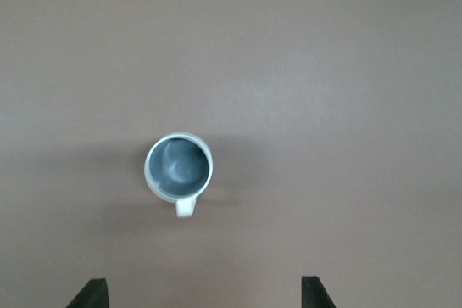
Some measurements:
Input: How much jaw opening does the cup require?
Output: 3.6 inches
